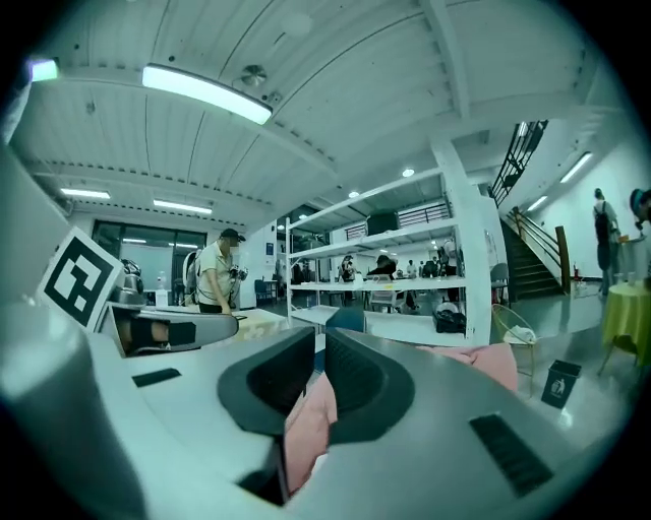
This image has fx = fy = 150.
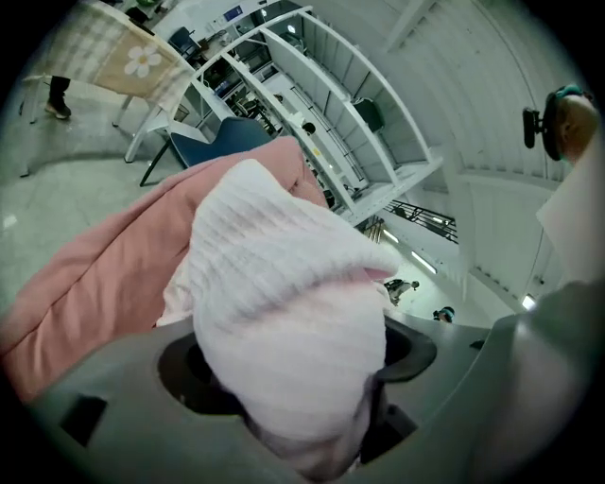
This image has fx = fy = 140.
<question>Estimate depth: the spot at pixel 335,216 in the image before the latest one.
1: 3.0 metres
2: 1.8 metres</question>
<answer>2</answer>
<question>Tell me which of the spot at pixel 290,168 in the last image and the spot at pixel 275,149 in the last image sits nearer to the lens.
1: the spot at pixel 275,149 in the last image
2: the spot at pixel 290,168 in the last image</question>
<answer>1</answer>
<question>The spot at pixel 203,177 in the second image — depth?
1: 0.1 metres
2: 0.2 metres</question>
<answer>2</answer>
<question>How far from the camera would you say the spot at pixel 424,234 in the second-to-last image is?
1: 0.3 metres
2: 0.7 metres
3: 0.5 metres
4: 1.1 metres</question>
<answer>4</answer>
